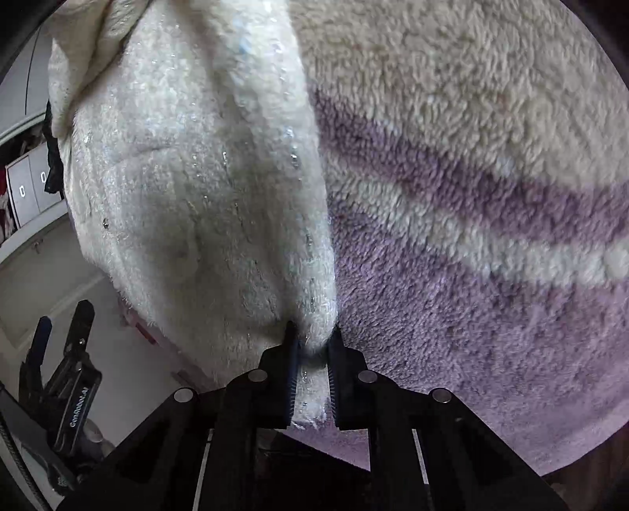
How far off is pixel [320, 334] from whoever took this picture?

Somewhere near 11.4 centimetres.

